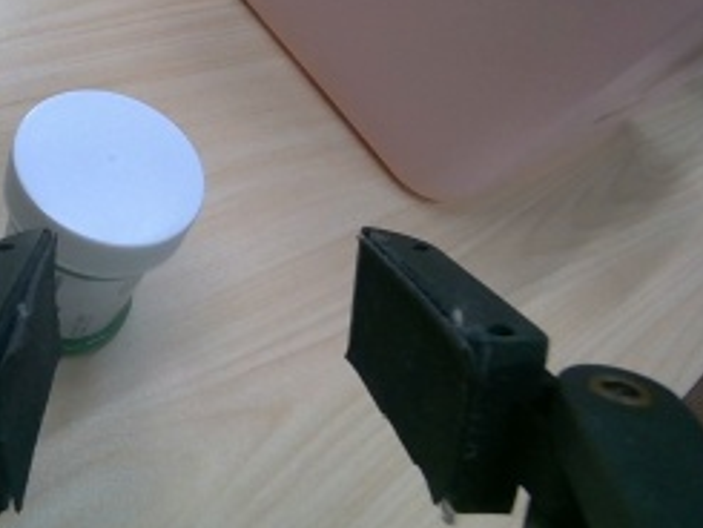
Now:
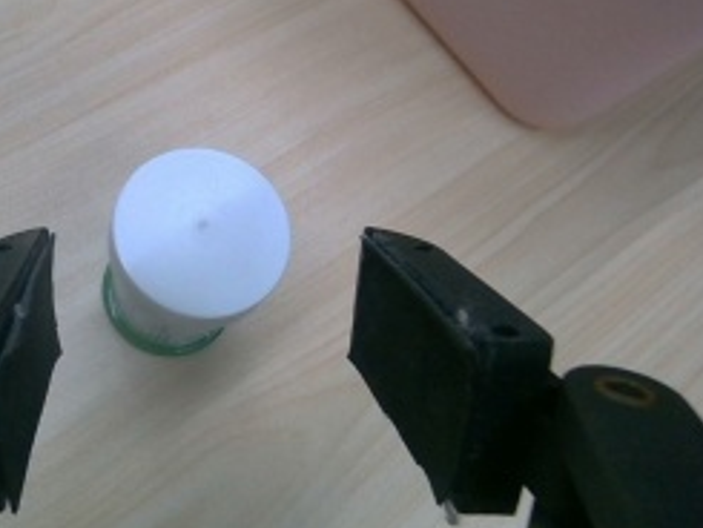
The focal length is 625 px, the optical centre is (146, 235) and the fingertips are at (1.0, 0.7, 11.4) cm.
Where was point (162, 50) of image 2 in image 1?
[82, 70]
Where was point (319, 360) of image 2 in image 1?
[219, 379]
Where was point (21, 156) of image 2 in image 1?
out of view
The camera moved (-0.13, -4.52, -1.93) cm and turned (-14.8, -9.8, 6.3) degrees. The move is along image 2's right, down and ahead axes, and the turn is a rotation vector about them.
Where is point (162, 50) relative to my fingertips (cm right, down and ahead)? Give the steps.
Same point in image 1: (82, 70)
Lens distortion: small
Without the rotation = (82, 70) rotated by (14.8, 9.8, -6.3) degrees = (159, -115)
Parallax in y = -115 - 50 = -165 px
Pixels from centre = -115 - 235 = -350 px
Depth = (focal length * move down - pixels from centre * move ahead) / parallax = (625 * (-4.52) - (-350) * (-1.93)) / (-165) = (-2825 - 675.5) / (-165) = -3500.5 / (-165) = 21.2 cm
Right of the camera = (x - centre x) * depth / focal length = (162 - 146) * 21.2 / 625 = 0.5 cm
Down from the camera = (y - centre y) * depth / focal length = (50 - 235) * 21.2 / 625 = -6.3 cm
From the fingertips = (right, down, depth) - fingertips = (0.5, -6.3, 21.2) - (1.0, 0.7, 11.4) = (-0.5, -7.0, 9.8) cm
Between the fingers? no
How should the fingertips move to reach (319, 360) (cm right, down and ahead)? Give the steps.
Same point in image 1: (219, 379)
Lens distortion: small
Without the rotation = (219, 379) rotated by (14.8, 9.8, -6.3) degrees = (335, 202)
Parallax in y = 202 - 360 = -158 px
Pixels from centre = 202 - 235 = -33 px
Depth = (focal length * move down - pixels from centre * move ahead) / parallax = (625 * (-4.52) - (-33) * (-1.93)) / (-158) = (-2825 - 63.69) / (-158) = -2888.69 / (-158) = 18.3 cm
Right of the camera = (x - centre x) * depth / focal length = (319 - 146) * 18.3 / 625 = 5.1 cm
Down from the camera = (y - centre y) * depth / focal length = (360 - 235) * 18.3 / 625 = 3.7 cm
From the fingertips = (right, down, depth) - fingertips = (5.1, 3.7, 18.3) - (1.0, 0.7, 11.4) = (4.1, 3.0, 6.9) cm
Between the fingers? no
